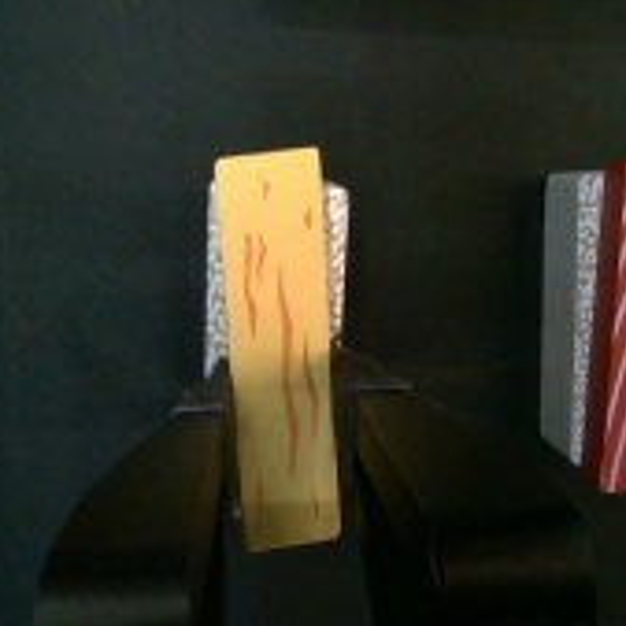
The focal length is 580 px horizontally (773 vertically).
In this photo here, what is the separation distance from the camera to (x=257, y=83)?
0.555ft

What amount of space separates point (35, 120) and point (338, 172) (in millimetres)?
90

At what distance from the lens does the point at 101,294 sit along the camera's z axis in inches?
6.79

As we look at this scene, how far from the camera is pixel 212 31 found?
165mm

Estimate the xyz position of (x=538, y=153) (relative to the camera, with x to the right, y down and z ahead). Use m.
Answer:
(0.069, -0.037, 0.183)

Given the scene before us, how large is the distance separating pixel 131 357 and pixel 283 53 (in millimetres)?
83

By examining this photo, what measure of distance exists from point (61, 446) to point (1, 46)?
0.092m

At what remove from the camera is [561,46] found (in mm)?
179

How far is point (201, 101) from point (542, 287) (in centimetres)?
11.4

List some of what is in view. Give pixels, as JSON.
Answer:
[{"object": "egg sushi", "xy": [279, 338]}]

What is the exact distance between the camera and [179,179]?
0.559 feet

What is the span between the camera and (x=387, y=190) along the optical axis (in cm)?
17.9

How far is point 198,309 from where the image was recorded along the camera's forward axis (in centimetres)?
17.7

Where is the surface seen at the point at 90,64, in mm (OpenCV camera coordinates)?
(-64, -54, 162)

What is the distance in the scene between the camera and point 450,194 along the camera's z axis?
181 mm
